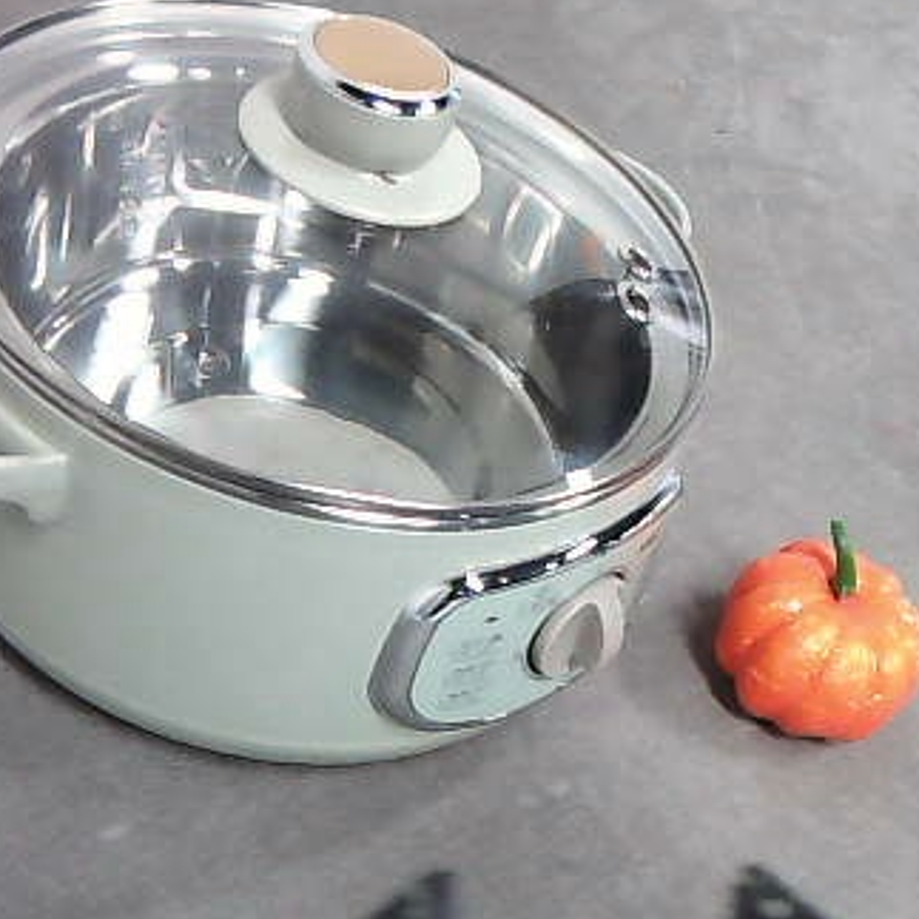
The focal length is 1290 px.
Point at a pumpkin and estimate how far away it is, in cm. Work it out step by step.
Pixel: (823, 641)
Endpoints: (761, 559), (878, 728)
Apparent size = √((878 − 761)² + (728 − 559)²) = 206 px
True size ≈ 8.0 cm
Distance = focal length × true size / apparent size = 1290 × 8.0 / 206 = 50.1 cm
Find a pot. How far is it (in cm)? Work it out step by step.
Pixel: (180, 607)
Endpoints: (118, 719), (423, 39)
Apparent size = √((423 − 118)² + (719 − 39)²) = 745 px
True size ≈ 22.0 cm
Distance = focal length × true size / apparent size = 1290 × 22.0 / 745 = 38.1 cm
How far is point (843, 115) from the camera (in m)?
0.877
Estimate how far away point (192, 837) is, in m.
0.410
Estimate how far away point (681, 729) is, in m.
0.499
